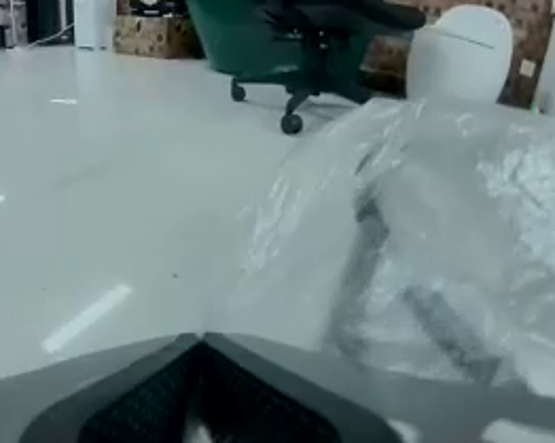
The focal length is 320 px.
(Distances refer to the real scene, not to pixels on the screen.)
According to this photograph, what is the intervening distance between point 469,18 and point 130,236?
1852 millimetres

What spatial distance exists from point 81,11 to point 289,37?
2.165m

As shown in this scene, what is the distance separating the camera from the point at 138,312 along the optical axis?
36.0cm

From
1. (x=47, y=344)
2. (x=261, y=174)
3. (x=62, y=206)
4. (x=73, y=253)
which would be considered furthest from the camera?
(x=261, y=174)

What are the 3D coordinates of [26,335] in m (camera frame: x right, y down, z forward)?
(-0.275, 0.140, 0.285)

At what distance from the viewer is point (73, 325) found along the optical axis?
31.8cm

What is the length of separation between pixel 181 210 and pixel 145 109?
0.645m

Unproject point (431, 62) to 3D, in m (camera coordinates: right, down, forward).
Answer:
(0.703, -0.675, 1.301)

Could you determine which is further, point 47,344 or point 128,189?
point 128,189

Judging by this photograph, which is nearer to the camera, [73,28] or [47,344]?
[47,344]

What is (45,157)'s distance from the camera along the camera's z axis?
613 millimetres

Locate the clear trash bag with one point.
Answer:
(490, 240)

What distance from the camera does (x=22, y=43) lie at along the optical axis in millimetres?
2409

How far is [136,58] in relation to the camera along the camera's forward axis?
193.6 centimetres

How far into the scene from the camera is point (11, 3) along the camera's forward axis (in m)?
2.155

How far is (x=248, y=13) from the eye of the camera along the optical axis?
1.479 meters

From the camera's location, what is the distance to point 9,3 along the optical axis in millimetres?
2165

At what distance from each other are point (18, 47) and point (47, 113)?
263.2 centimetres
